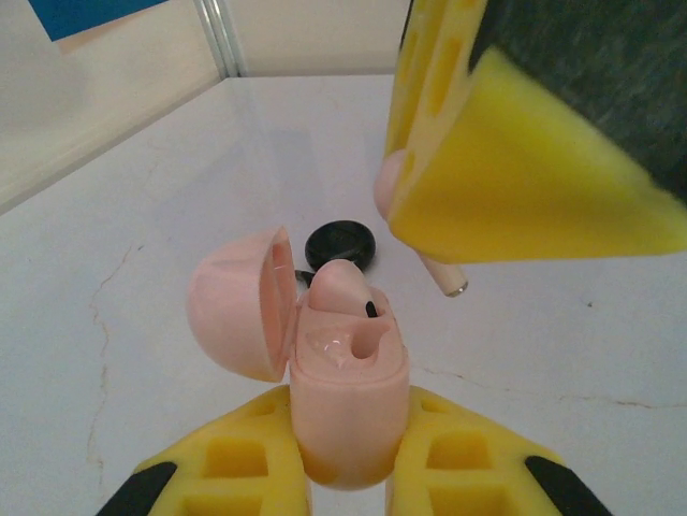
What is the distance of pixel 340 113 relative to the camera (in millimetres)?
514

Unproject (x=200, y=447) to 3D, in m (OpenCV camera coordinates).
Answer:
(-0.022, 0.030, 0.065)

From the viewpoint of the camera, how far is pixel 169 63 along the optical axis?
0.655 metres

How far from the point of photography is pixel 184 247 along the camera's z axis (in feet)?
1.149

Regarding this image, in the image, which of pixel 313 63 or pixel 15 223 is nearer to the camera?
pixel 15 223

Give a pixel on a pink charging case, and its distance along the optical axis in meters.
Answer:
(349, 372), 0.065 meters

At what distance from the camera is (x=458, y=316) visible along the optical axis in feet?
0.809

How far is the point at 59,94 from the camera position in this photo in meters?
0.522

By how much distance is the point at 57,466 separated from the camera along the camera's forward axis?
0.217 metres

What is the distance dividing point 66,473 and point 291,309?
0.206m

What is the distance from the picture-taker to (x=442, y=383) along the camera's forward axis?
0.216 metres

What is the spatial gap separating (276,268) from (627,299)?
9.01 inches

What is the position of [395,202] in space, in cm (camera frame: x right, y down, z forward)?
(0.8, -0.8, 6.7)

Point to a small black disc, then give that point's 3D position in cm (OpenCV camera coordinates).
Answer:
[341,244], at (-0.2, -0.8, 28.7)

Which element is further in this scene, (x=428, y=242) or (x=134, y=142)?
(x=134, y=142)

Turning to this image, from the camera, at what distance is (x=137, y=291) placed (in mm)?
315

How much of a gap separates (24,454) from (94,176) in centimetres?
35.5

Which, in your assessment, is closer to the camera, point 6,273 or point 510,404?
point 510,404

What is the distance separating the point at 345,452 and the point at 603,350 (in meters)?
0.201
